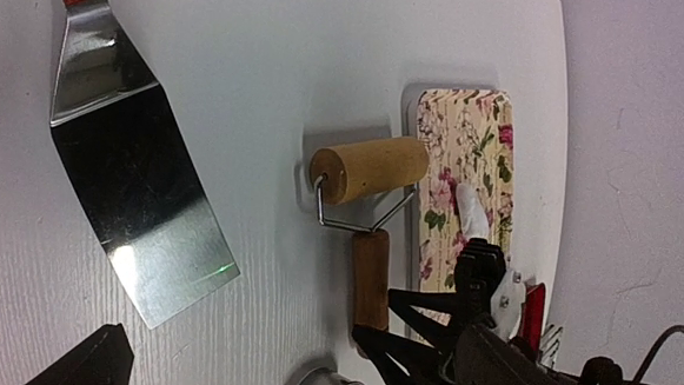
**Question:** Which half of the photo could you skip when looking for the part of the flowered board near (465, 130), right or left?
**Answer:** Left.

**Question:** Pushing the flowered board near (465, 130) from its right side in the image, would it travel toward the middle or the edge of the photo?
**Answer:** The middle.

